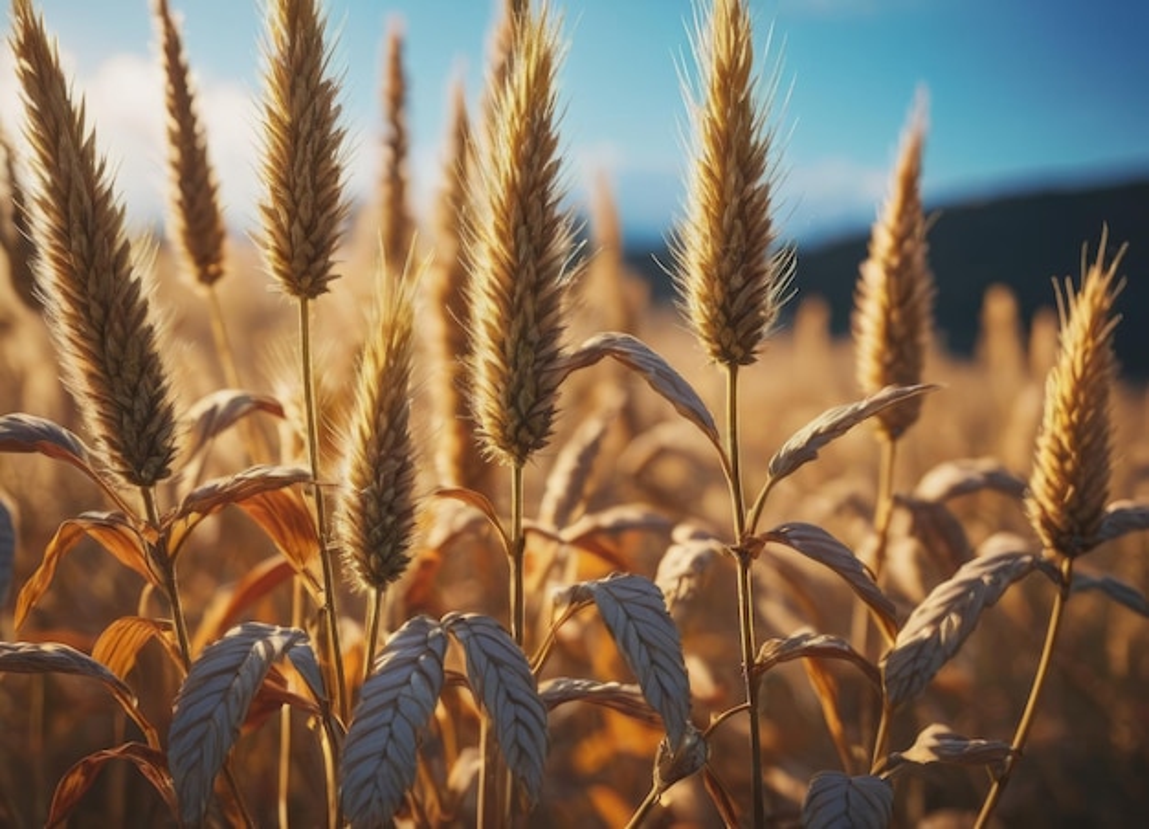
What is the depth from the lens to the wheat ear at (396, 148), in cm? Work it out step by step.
Opposite edges: (396, 24), (396, 272)
Actual size across the line of sight ~ 10.9 cm
Size in pixels = 272 - 24 = 248 px
Focal length ~ 1240 px
Distance = focal length * actual size / size in pixels = 1240 * 10.9 / 248 = 54.5 cm
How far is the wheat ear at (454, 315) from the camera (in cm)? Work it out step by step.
Opposite edges: (453, 86), (471, 490)
Actual size across the line of sight ~ 14.7 cm
Size in pixels = sqrt((471 - 453)**2 + (490 - 86)**2) = 404 px
Distance = focal length * actual size / size in pixels = 1240 * 14.7 / 404 = 45.1 cm
